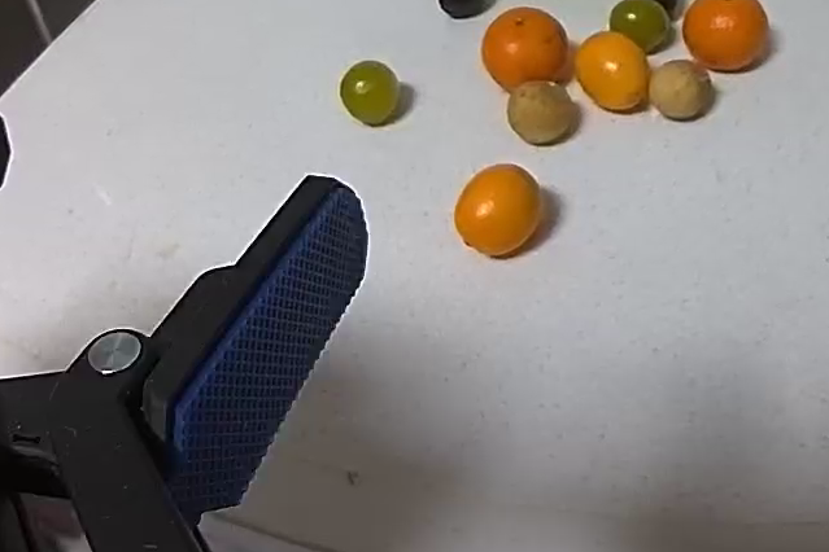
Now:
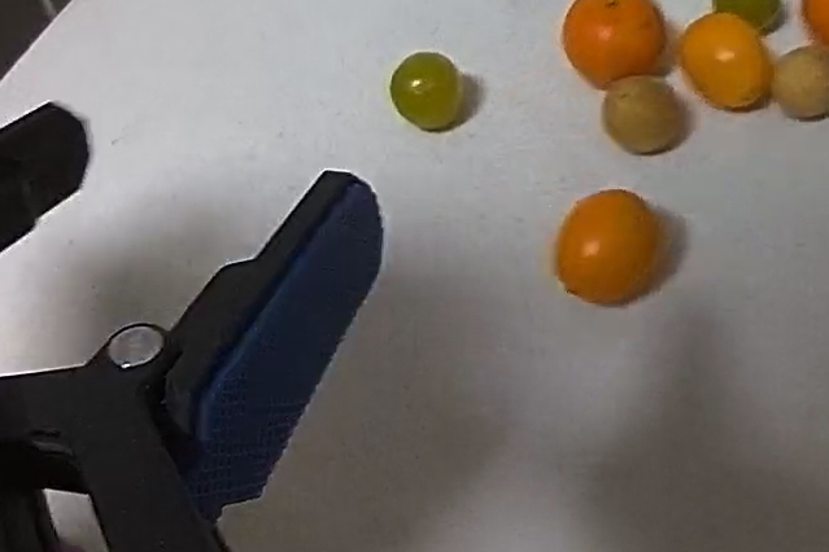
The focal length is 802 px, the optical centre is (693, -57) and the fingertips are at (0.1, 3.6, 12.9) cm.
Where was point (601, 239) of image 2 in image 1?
[492, 202]
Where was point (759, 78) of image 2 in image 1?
[638, 85]
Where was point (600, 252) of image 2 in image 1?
[490, 212]
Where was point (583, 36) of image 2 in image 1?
[496, 49]
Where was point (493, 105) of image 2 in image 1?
[423, 106]
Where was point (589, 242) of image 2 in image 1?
[482, 205]
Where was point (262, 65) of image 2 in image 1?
[236, 75]
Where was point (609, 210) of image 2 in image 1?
[500, 180]
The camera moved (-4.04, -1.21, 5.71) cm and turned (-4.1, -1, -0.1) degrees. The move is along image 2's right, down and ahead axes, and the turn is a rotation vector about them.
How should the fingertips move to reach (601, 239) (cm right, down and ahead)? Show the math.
Match in image 1: (492, 202)
Lens distortion: significant, but it mostly cancels in the depth
Without the rotation = (492, 202) rotated by (4.1, 1, 0.1) degrees = (510, 139)
Shift in y = 139 - 239 = -100 px
Pixels from centre = 139 - (-57) = 196 px
Depth = (focal length * move down - pixels from centre * move ahead) / shift = (802 * (-1.21) - 196 * 5.71) / (-100) = (-970.42 - 1119.16) / (-100) = -2089.58 / (-100) = 20.9 cm
Right of the camera ≈ -2.5 cm
Down from the camera ≈ 8.2 cm
Offset = (right, down, depth) - fingertips = (-2.5, 8.2, 20.9) - (0.1, 3.6, 12.9) = (-2.6, 4.6, 8.0) cm
Between the fingers? no
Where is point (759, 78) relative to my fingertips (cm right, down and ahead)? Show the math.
Match in image 1: (638, 85)
Lens distortion: small
Without the rotation = (638, 85) rotated by (4.1, 1, 0.1) degrees = (652, 26)
Shift in x = 652 - 759 = -107 px
Pixels from centre = 652 - 693 = -41 px
Depth = (focal length * move right - pixels from centre * move ahead) / shift = (802 * (-4.04) - (-41) * 5.71) / (-107) = (-3240.08 - (-234.11)) / (-107) = -3005.97 / (-107) = 28.1 cm
Right of the camera = (x - centre x) * depth / focal length = (759 - 693) * 28.1 / 802 = 2.3 cm
Down from the camera = (y - centre y) * depth / focal length = (78 - (-57)) * 28.1 / 802 = 4.7 cm
Offset = (right, down, depth) - fingertips = (2.3, 4.7, 28.1) - (0.1, 3.6, 12.9) = (2.2, 1.1, 15.2) cm
Between the fingers? no
